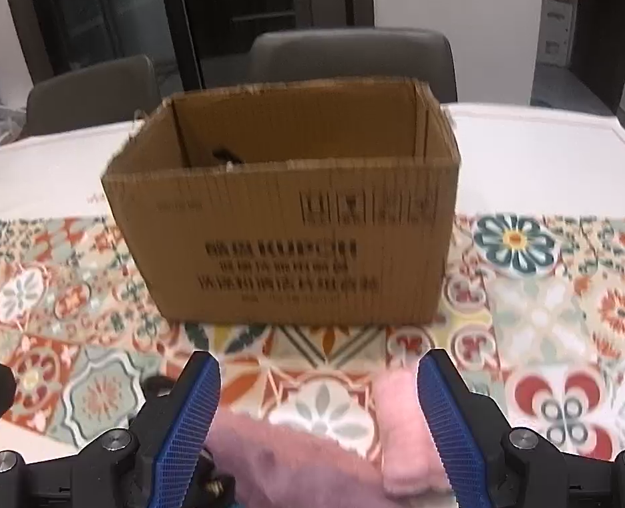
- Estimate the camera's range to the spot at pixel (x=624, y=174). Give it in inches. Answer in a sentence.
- The spot at pixel (x=624, y=174) sits about 18.0 in away.
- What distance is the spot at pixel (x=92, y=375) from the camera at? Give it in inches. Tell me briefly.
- About 12.5 in.
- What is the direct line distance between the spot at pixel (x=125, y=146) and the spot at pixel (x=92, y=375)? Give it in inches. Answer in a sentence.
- It's about 7.8 in.
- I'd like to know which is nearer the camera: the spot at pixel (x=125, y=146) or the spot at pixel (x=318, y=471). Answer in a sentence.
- That's the spot at pixel (x=318, y=471).
